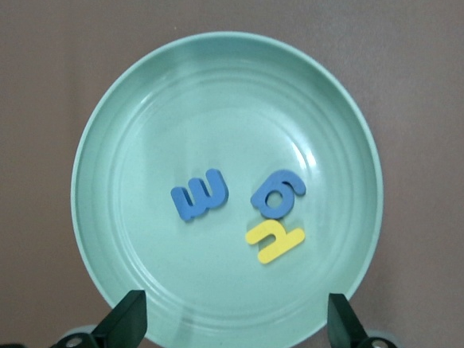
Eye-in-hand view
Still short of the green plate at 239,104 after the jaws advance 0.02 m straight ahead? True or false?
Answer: true
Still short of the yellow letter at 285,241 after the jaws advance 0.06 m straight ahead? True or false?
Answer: false
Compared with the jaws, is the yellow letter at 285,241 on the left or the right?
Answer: right
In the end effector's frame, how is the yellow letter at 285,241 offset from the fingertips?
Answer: 0.028 m to the right, 0.028 m up and 0.031 m forward
